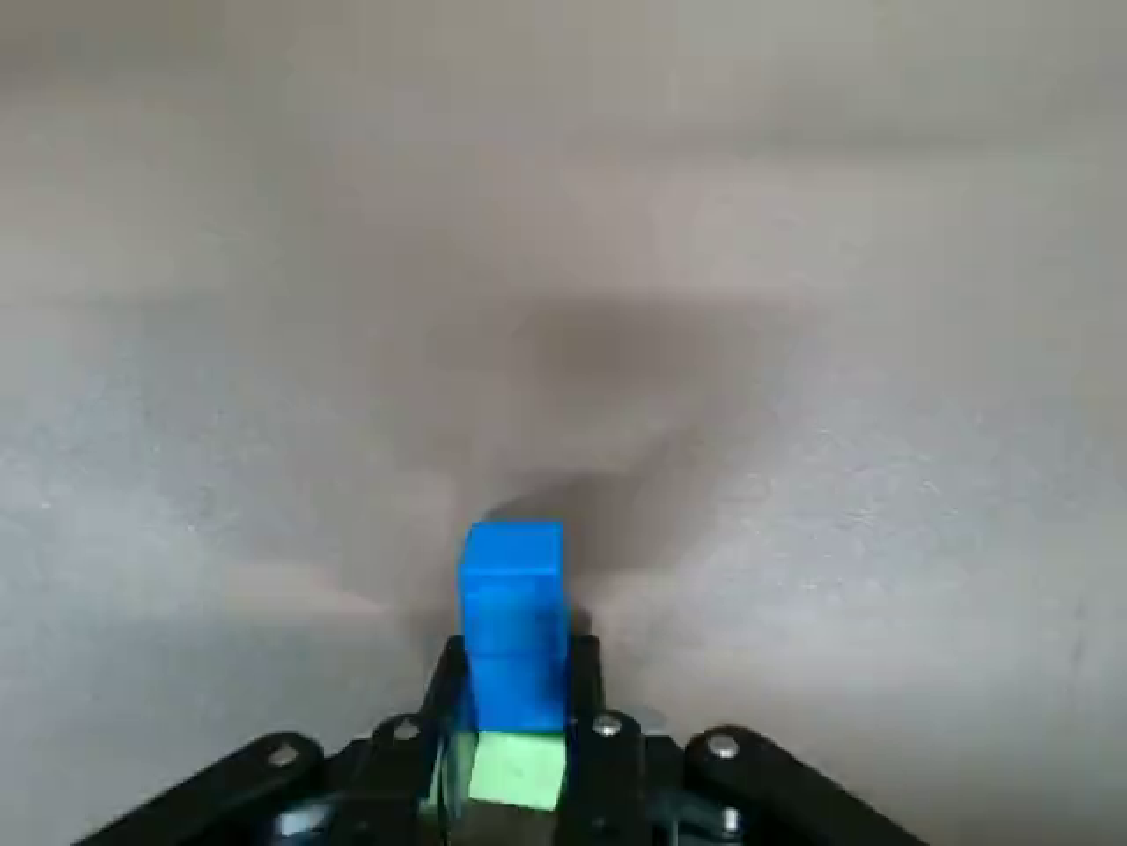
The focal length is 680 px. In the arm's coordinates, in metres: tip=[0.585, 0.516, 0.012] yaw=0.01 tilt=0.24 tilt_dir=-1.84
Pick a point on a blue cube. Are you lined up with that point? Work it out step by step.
Blue cube: at (511, 607)
Spot straight below the gripper: (528, 665)
Gap right in the picture: about -0.001 m
Gap up in the picture: about 0.028 m
Picture right, in the arm's axes = (cos(yaw), sin(yaw)) = (cos(0.01), sin(0.01)) = (1.000, 0.010)
Picture up, in the arm's axes = (-sin(yaw), cos(yaw)) = (-0.010, 1.000)
Move = gap right * picture right + gap up * picture up = -0.001 * (1.000, 0.010) + 0.028 * (-0.010, 1.000) = (-0.001, 0.028) m
New position = tip + move = (0.585, 0.516) + (-0.001, 0.028) = (0.584, 0.544) m
Length of the move = sqrt((-0.001)^2 + 0.028^2) = 0.028 m
Lined up (within 0.02 m)? 0.028 >= 0.02, so no
